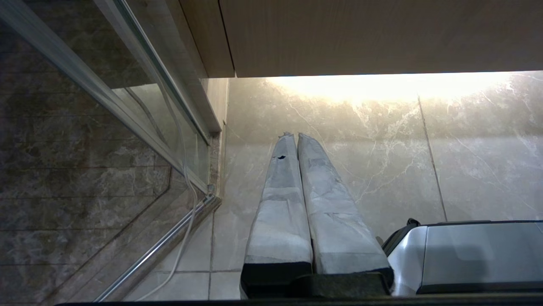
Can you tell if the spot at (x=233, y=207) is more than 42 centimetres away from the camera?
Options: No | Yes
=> Yes
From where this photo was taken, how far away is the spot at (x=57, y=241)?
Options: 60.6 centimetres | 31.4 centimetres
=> 60.6 centimetres
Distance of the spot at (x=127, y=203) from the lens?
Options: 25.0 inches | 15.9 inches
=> 25.0 inches
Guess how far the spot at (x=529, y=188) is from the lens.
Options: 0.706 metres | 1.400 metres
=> 0.706 metres
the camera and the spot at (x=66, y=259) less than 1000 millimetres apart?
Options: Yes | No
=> Yes
